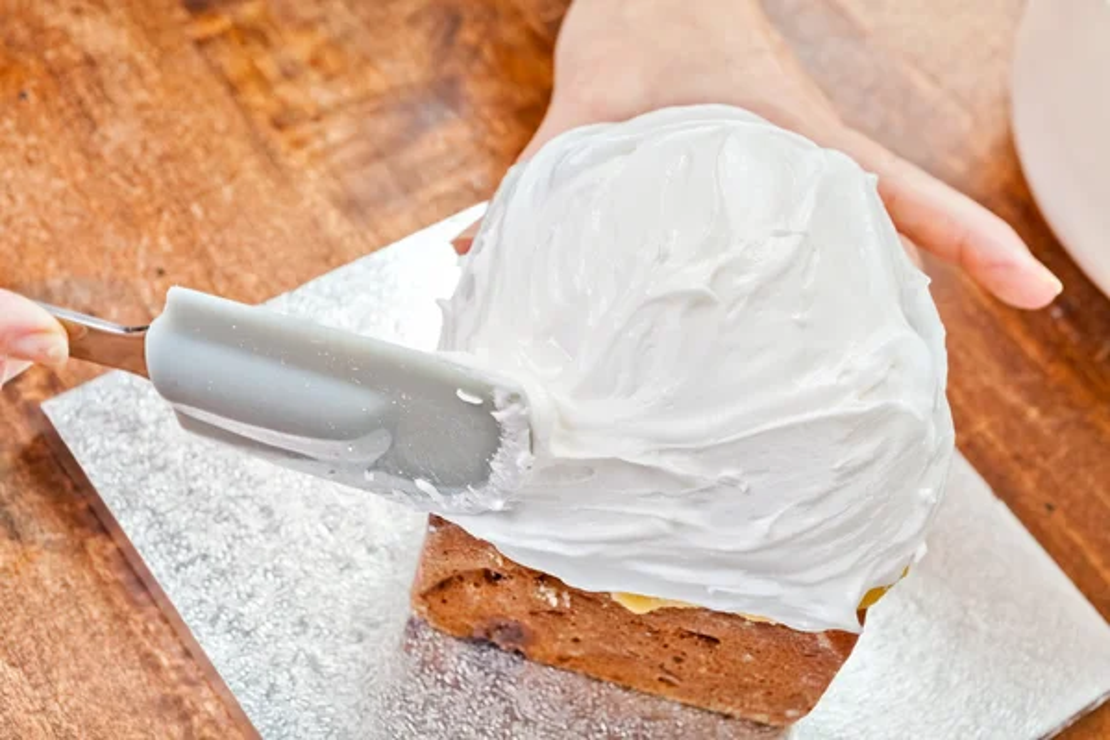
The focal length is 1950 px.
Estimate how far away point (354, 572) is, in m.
0.561
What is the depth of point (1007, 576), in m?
0.595
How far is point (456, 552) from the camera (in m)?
0.520
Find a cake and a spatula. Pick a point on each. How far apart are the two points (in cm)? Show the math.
Cake: at (696, 411), depth ≈ 47.3 cm
Spatula: at (326, 400), depth ≈ 45.6 cm
Offset across the image ≈ 8.8 cm
Depth offset = 47.3 - 45.6 = 1.7 cm
Total distance = sqrt(offset across the image^2 + depth offset^2) = sqrt(8.8^2 + 1.7^2) = 9.0 cm
